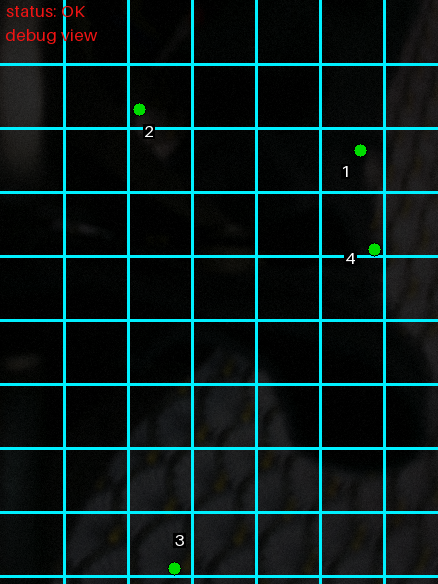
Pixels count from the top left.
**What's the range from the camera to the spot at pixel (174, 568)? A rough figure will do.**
175 millimeters

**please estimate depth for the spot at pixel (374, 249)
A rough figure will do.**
233 millimeters

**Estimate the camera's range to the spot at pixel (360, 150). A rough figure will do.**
244 millimeters

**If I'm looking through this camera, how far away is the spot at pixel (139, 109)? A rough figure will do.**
230 millimeters

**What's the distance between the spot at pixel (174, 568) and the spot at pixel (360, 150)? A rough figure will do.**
287 millimeters

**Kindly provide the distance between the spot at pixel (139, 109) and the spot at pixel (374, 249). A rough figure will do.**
192 millimeters

